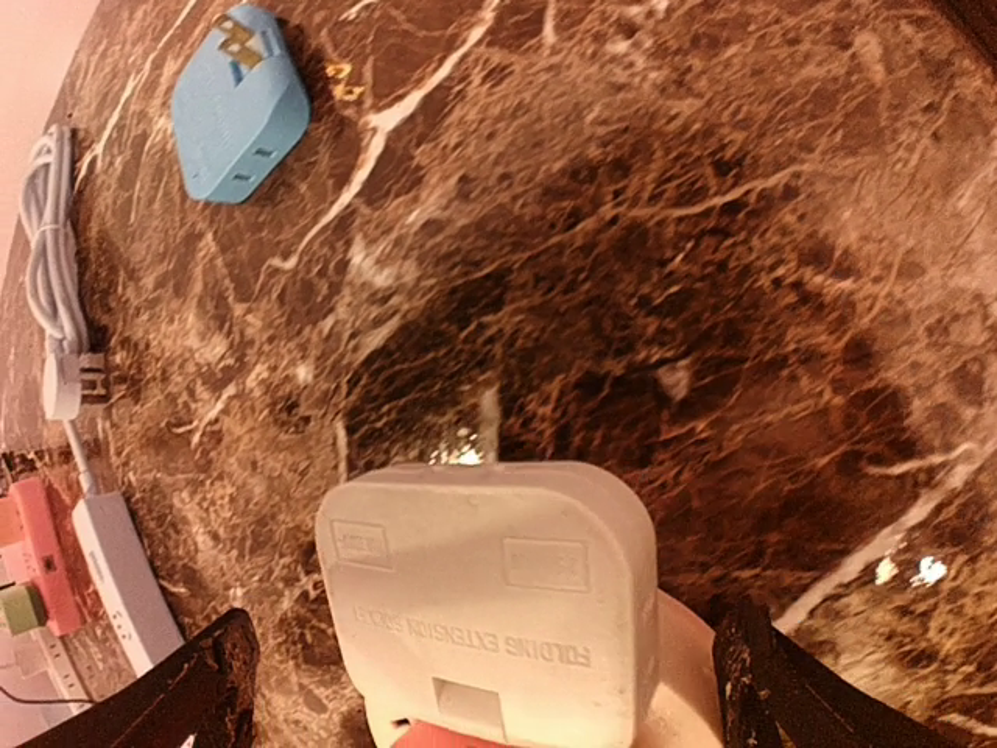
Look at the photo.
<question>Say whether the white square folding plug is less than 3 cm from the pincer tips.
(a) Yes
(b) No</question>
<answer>a</answer>
